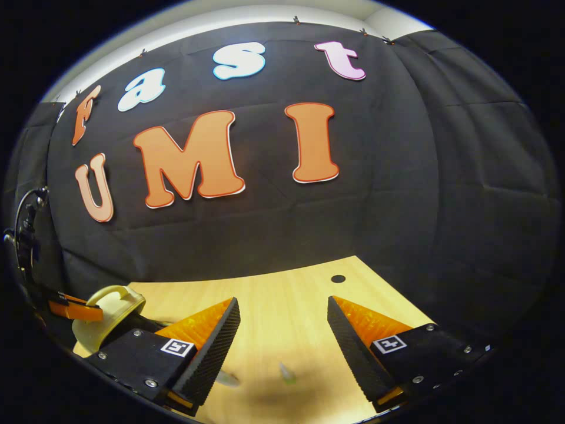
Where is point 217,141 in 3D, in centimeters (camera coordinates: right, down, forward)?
(-19.6, -24.7, 52.0)

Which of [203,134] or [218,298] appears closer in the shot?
[203,134]

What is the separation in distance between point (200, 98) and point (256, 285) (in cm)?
75.7

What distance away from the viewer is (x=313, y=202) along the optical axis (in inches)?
25.45

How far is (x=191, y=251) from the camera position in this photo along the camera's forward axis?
2.117 ft

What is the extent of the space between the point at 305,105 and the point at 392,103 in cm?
36.2

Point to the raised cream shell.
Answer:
(109, 311)

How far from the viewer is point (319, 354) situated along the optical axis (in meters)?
0.31

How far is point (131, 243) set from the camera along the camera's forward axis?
1.937 ft

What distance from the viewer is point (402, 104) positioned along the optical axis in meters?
0.50

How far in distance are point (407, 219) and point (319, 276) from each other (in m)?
0.42

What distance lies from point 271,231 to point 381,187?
18.23 inches

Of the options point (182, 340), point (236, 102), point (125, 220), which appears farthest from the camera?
point (125, 220)

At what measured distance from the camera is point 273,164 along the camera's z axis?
0.58 metres

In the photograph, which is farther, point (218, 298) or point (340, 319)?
point (218, 298)

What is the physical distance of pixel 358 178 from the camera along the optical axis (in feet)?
2.11

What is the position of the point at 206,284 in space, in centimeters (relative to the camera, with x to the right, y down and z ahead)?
(-30.9, 33.1, 67.9)

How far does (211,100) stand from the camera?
47.2 centimetres
